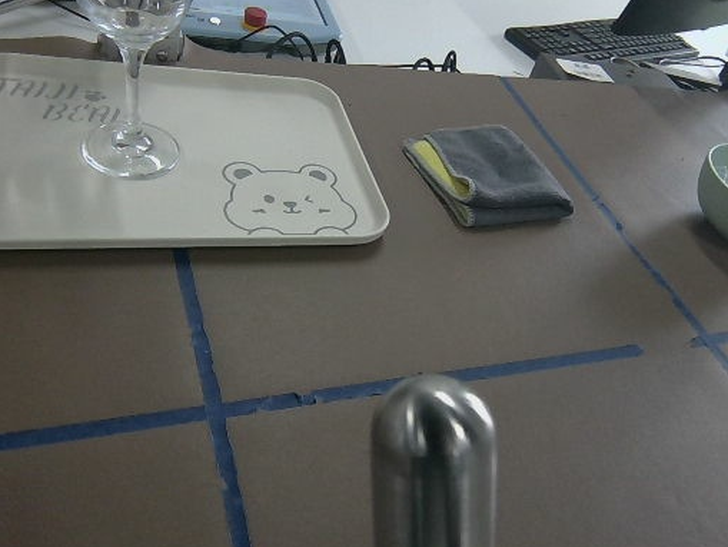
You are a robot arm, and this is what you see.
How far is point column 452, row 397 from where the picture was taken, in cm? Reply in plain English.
Point column 452, row 397 appears at a camera distance of 12.4 centimetres.
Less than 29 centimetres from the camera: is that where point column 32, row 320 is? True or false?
false
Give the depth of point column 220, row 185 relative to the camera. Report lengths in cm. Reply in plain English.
The range from the camera to point column 220, row 185 is 51.4 centimetres.
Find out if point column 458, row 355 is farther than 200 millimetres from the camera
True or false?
true
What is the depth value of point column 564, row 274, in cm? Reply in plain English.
From the lens, point column 564, row 274 is about 54.2 centimetres away.
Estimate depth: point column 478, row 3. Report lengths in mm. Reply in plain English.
Point column 478, row 3 lies at roughly 1226 millimetres from the camera.
